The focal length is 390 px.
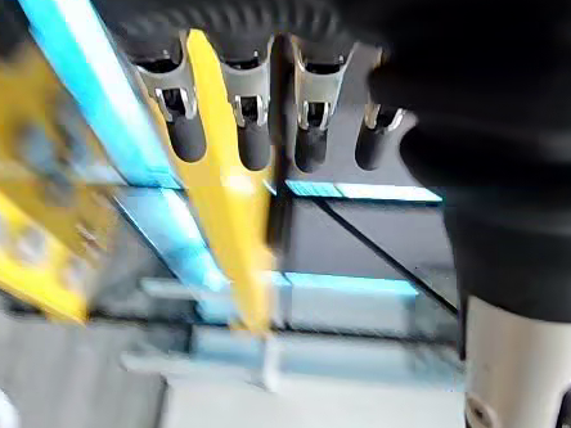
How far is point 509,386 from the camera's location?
0.406 feet

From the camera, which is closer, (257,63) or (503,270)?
(503,270)

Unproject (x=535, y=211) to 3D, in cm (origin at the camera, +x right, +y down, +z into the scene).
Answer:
(4.5, 0.0, 6.9)

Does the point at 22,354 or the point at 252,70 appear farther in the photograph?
the point at 22,354

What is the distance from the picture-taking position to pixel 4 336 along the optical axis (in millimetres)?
957

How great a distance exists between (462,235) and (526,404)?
0.262 ft

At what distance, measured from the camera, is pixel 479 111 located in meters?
0.063

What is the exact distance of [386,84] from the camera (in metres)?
0.068

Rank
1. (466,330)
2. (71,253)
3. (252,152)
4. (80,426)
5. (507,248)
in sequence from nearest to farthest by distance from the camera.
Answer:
(507,248), (466,330), (252,152), (71,253), (80,426)

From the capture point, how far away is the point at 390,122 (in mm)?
188

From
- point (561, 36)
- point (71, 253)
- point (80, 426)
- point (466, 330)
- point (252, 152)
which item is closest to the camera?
point (561, 36)

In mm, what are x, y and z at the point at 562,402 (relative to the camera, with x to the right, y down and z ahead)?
(91, 62, 118)

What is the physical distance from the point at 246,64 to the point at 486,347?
4.67 inches

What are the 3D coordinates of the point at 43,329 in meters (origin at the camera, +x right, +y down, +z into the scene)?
(-0.669, 0.322, 1.080)

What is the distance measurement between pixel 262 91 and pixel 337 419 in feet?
7.161

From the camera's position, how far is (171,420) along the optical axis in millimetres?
1965

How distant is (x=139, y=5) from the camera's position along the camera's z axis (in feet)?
0.278

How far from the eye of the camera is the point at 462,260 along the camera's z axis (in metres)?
0.101

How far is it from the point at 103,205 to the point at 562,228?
3.454ft

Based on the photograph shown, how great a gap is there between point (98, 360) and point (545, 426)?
4.967ft

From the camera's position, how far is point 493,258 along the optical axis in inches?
3.52
